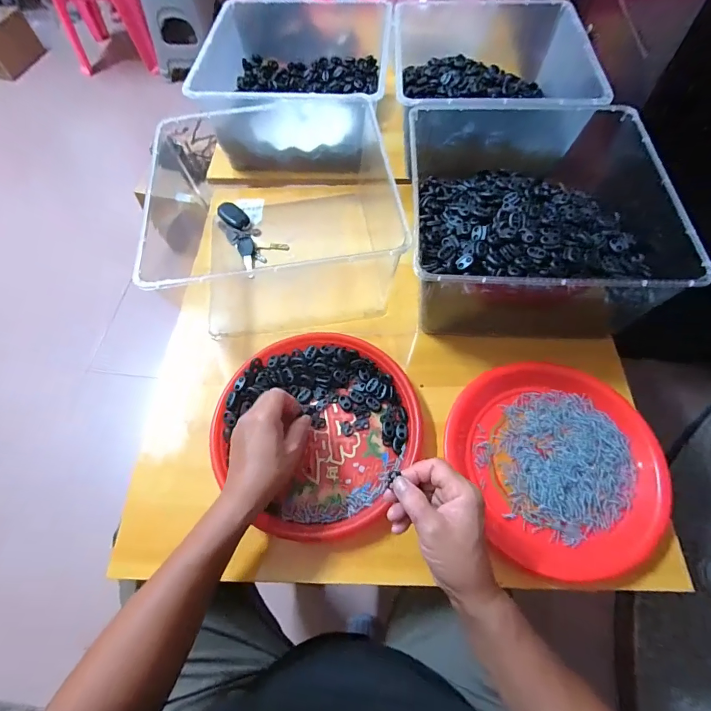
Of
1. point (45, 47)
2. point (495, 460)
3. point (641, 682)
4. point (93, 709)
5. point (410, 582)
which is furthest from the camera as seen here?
point (45, 47)

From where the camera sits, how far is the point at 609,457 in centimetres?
44.2

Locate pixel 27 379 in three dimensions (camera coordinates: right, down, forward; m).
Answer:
(-1.396, 0.103, 1.668)

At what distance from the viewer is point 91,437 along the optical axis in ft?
5.89

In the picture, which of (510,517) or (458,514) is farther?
(510,517)

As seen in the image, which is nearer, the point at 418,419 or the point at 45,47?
the point at 418,419

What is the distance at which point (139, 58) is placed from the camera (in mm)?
1954

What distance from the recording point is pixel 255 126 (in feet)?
2.57

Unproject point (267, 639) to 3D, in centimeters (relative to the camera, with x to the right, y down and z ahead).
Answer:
(-10.3, 33.5, 46.2)

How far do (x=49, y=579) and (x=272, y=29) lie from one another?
200.8cm

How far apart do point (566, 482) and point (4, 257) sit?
210.5cm

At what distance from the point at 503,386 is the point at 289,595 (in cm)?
64.6

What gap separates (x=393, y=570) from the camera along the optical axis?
0.42 m

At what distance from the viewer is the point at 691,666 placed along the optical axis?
684 millimetres

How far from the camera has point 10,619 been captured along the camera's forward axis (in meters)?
1.41

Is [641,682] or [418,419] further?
[641,682]

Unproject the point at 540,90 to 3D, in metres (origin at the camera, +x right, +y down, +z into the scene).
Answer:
(0.331, -0.474, 0.702)

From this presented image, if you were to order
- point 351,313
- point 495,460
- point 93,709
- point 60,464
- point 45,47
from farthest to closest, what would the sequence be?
point 45,47
point 60,464
point 351,313
point 495,460
point 93,709

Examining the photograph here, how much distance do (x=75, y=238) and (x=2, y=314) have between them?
17.55 inches

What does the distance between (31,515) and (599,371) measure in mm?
2033

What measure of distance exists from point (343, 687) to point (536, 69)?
1017 millimetres

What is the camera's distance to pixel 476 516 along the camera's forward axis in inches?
12.53

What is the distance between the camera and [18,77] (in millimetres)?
1919
